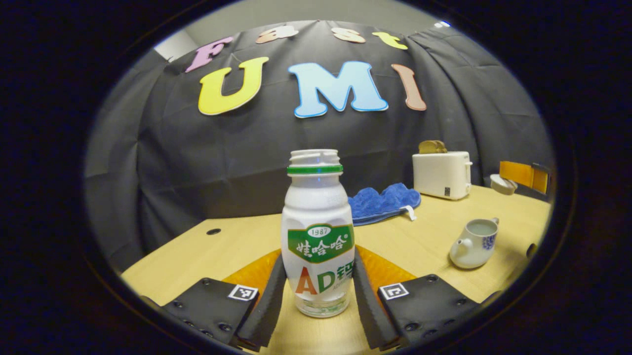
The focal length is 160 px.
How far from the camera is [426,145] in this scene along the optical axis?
1.535 feet

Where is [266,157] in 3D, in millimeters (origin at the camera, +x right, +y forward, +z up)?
(-171, 512, 88)

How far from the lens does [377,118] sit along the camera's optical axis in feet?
1.676

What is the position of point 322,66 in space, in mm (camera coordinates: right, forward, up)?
(21, 463, 503)

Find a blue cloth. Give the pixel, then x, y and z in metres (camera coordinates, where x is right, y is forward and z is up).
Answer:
(382, 203), at (0.191, 0.423, -0.079)

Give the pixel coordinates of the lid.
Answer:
(503, 183)

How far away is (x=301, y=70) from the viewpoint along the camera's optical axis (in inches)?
18.24

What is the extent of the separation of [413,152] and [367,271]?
0.605m

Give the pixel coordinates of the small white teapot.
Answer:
[474,244]

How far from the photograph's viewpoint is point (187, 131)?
18.57 inches

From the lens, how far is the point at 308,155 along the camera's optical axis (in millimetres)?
96

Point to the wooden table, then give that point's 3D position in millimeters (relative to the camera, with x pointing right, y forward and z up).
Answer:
[424, 236], at (218, 245, -131)

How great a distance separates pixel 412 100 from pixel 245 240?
84.2 cm

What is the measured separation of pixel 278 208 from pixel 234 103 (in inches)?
19.04

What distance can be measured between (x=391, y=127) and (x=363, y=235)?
1.485 feet

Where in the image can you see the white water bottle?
(318, 231)

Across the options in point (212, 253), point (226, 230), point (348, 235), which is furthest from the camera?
point (226, 230)

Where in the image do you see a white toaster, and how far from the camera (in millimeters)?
(442, 173), 386 millimeters

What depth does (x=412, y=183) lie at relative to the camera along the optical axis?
0.565 metres

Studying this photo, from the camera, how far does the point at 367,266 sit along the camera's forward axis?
0.312ft

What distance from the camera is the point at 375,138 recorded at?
0.524 m

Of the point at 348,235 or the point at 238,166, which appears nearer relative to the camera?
the point at 348,235
